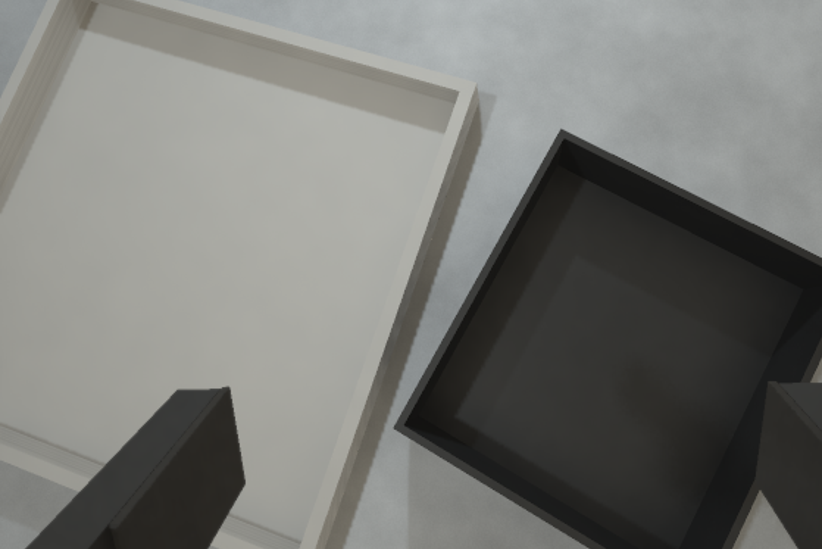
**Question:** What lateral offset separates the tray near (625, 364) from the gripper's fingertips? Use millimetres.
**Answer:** 75 mm right.

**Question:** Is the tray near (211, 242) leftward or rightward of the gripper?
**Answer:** From what I can see, left.

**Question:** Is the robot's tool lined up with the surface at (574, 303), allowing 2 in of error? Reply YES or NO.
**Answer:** NO

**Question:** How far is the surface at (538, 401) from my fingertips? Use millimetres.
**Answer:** 226 mm in a straight line.

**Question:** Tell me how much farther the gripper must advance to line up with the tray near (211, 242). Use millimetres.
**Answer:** I'd say 243 mm.

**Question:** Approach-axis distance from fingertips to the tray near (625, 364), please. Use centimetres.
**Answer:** About 20.1 cm.

